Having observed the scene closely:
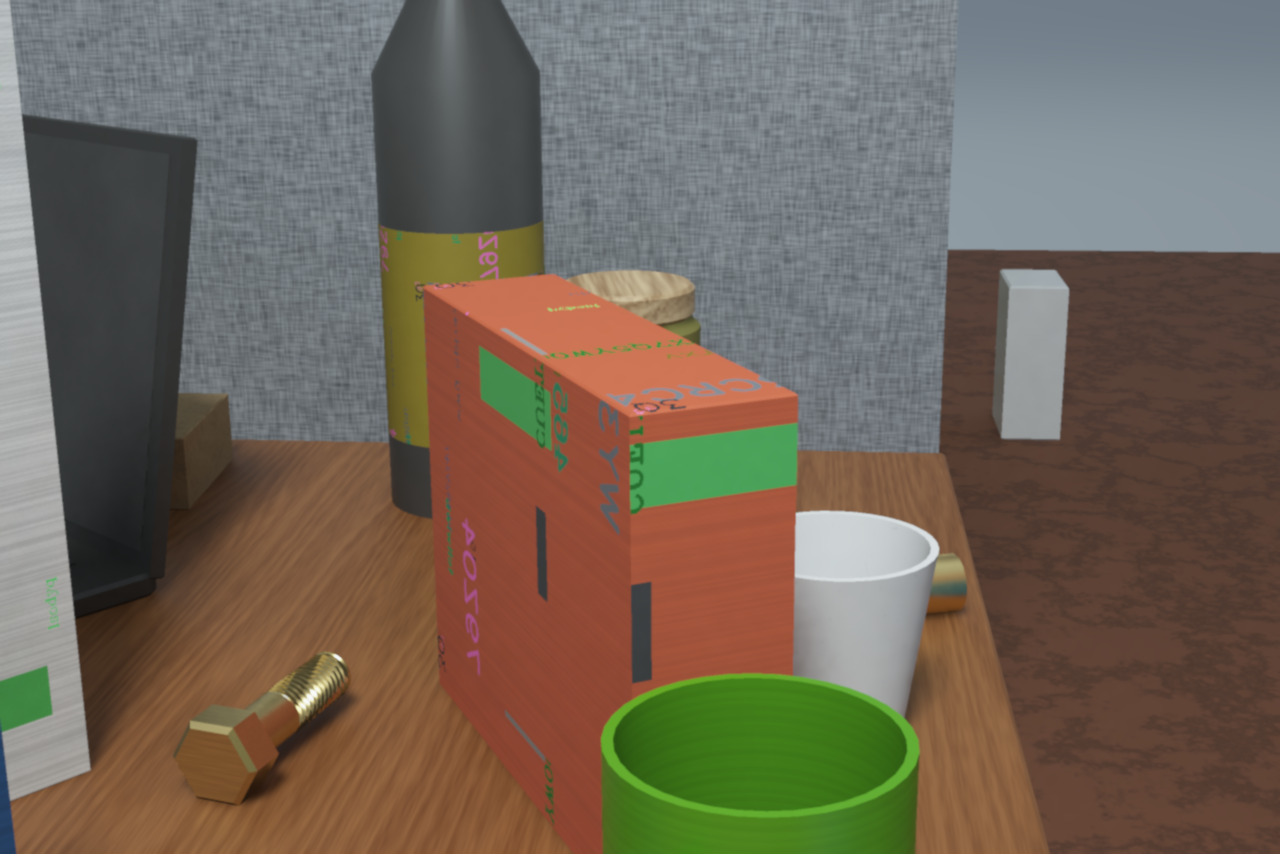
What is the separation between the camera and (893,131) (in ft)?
3.786

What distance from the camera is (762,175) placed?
1170mm

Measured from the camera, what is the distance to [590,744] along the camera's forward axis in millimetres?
569

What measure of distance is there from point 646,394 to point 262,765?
0.714ft

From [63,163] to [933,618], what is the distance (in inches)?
18.88

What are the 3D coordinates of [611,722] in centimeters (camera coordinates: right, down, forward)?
(-0.7, 7.7, 45.2)

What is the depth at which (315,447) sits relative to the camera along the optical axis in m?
1.065

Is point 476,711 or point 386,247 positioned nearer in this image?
point 476,711

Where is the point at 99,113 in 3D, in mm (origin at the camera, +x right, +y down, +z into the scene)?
(-372, -216, 1199)

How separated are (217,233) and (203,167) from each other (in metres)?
0.046

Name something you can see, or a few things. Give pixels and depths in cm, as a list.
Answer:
- box (596,523): 54.0 cm

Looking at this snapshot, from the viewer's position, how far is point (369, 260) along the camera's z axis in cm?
121.1

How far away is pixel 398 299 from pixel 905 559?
0.344 m

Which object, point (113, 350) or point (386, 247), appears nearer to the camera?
point (113, 350)

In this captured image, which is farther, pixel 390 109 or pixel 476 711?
pixel 390 109

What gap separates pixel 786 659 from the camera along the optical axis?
550 mm

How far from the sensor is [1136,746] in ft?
6.776

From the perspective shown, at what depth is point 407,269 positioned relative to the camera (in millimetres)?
903
